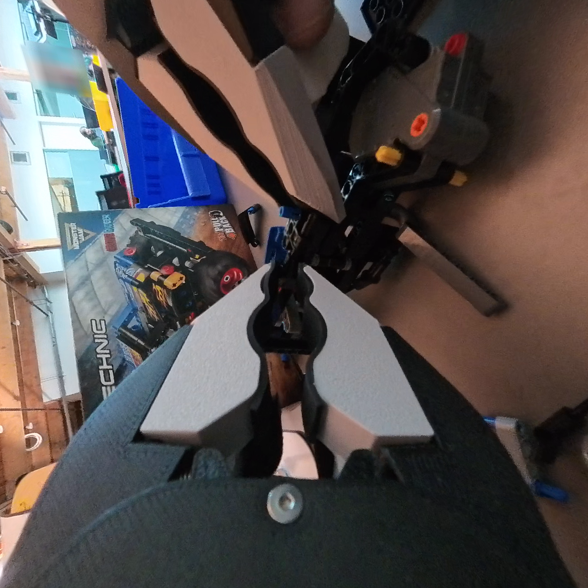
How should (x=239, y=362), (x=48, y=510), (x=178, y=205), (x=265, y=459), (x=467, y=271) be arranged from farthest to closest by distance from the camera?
(x=178, y=205)
(x=265, y=459)
(x=467, y=271)
(x=239, y=362)
(x=48, y=510)

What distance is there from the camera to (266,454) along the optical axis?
232 millimetres

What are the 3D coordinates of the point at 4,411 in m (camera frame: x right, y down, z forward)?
(-4.499, 1.846, 4.443)

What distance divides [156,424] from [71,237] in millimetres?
311

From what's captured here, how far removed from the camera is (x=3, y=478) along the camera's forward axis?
4149 mm

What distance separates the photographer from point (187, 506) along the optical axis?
48 millimetres

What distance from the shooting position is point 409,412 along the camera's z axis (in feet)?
0.223

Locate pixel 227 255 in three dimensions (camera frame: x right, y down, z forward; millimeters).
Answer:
(-78, -45, 346)

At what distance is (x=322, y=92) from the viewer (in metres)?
0.111

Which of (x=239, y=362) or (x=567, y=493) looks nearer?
(x=239, y=362)

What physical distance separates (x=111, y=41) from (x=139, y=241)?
0.727 ft

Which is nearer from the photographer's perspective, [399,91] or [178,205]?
[399,91]

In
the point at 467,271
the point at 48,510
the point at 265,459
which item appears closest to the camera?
the point at 48,510

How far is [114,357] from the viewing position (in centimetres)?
25.6

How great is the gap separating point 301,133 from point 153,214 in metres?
0.289

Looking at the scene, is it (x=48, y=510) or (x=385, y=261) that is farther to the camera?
(x=385, y=261)

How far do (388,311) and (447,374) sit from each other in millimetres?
47

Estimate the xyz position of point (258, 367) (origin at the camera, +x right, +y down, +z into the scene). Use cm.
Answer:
(-1.0, 2.0, 7.9)

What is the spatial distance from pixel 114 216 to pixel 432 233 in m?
0.320

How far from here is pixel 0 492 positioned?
13.294 feet

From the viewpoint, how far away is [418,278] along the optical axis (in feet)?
0.513

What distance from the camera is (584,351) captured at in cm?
10.3

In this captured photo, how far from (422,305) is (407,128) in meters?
0.089
